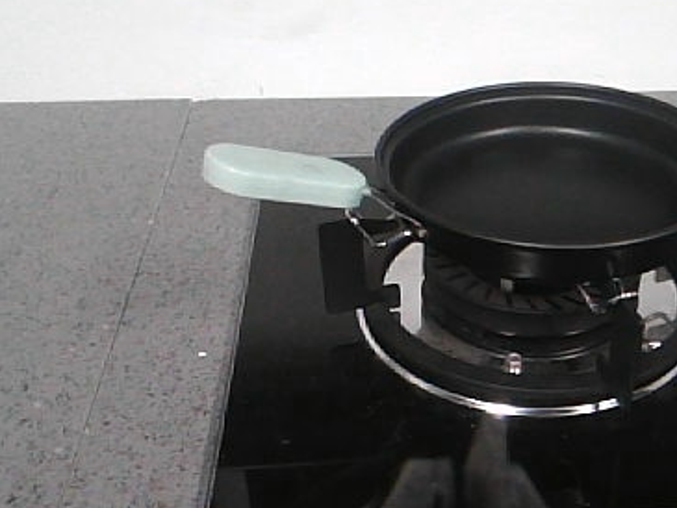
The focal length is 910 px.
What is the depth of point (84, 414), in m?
0.407
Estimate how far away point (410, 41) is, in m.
0.660
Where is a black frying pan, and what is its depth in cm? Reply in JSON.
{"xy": [551, 184], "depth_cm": 46.3}
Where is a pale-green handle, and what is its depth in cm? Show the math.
Pixel: (245, 171)
Opposite edges: (204, 165), (368, 189)
Apparent size = √((368 - 204)² + (189 - 165)²) = 166 px
Physical size ≈ 6.4 cm
Distance from the camera = focal length · physical size / apparent size = 910 · 6.4 / 166 = 35.1 cm
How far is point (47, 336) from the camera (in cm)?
45.0
